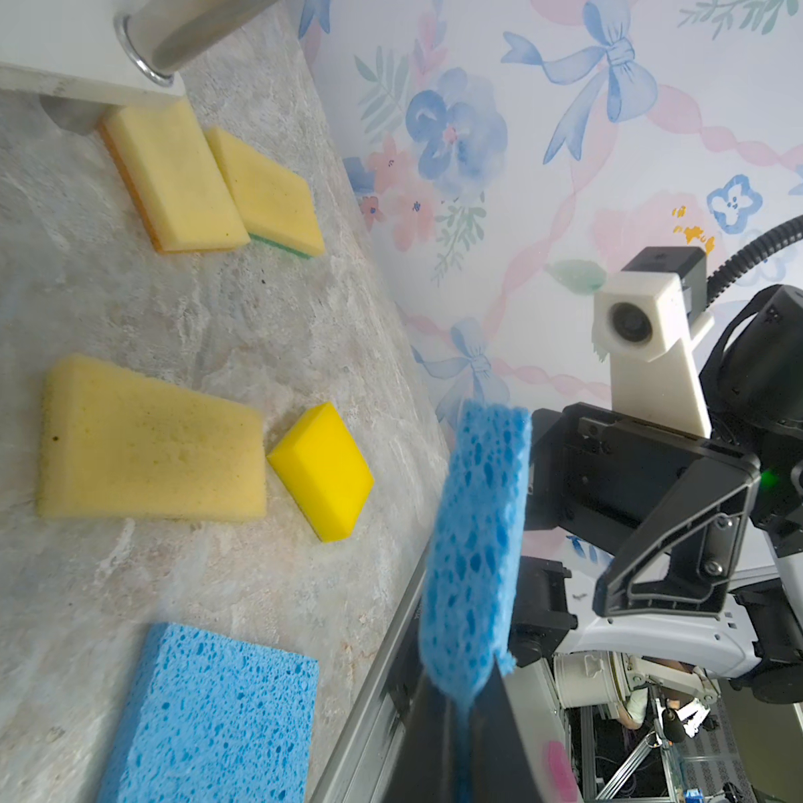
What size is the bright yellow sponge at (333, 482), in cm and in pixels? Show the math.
Physical span ~ 8.7 cm
Opposite edges: (295, 424), (357, 518)
Span in pixels = sqrt((357 - 295)**2 + (518 - 424)**2) = 113 px
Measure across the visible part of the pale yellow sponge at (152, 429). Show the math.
Physical span ~ 6.8 cm
Opposite edges: (151, 517), (154, 378)
Span in pixels = sqrt((154 - 151)**2 + (517 - 378)**2) = 139 px
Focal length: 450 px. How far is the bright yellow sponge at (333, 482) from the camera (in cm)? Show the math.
Depth = focal length * physical span / span in pixels = 450 * 8.7 / 113 = 34.6 cm
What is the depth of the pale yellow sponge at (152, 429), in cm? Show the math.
Depth = focal length * physical span / span in pixels = 450 * 6.8 / 139 = 22.0 cm
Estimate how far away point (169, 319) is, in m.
0.287
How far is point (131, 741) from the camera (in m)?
0.200
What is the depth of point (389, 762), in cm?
37.1
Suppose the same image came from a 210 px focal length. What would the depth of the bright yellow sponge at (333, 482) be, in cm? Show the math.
Depth = focal length * physical span / span in pixels = 210 * 8.7 / 113 = 16.2 cm
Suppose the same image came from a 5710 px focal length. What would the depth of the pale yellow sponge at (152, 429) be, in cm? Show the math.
Depth = focal length * physical span / span in pixels = 5710 * 6.8 / 139 = 279.3 cm
